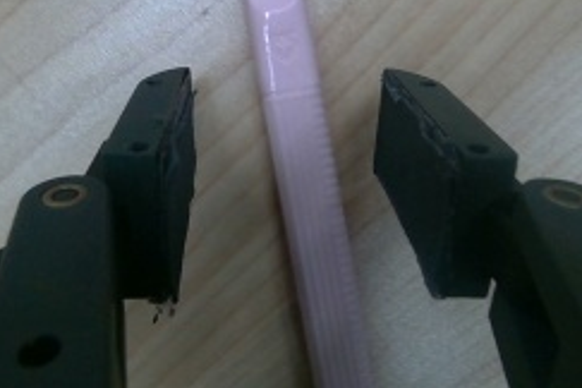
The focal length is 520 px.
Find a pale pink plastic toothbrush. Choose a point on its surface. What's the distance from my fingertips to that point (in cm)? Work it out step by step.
Where the fingertips would meet: pixel (300, 129), depth ≈ 11.2 cm
Pale pink plastic toothbrush: pixel (276, 15), depth ≈ 11.1 cm
Ahead = object depth - fingertip depth = 11.1 - 11.2 = -0.1 cm
Right of the fingertips ≈ -0.5 cm
Down from the fingertips ≈ -2.4 cm
Straight-line distance = √(ahead² + right² + down²) = √((-0.1)² + (-0.5)² + (-2.4)²) = 2.5 cm
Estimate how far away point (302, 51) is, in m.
0.11
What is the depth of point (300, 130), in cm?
11.3
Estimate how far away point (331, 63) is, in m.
0.11
